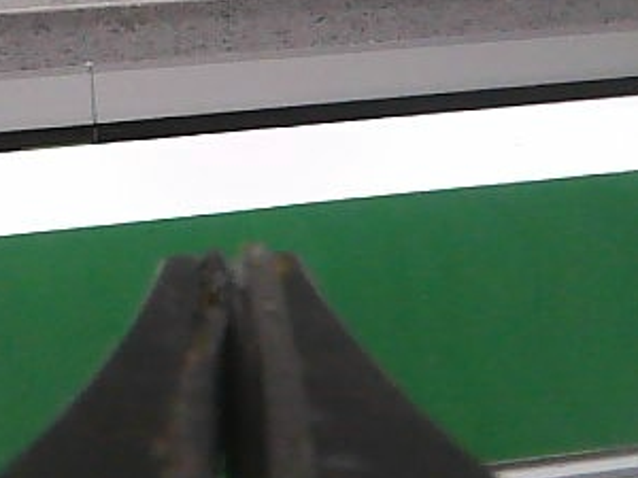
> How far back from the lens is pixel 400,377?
39.6 cm
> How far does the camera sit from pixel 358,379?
9.2 cm
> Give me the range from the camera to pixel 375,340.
41.0 cm
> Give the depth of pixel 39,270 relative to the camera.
43.4 cm
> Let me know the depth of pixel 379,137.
64.1 cm
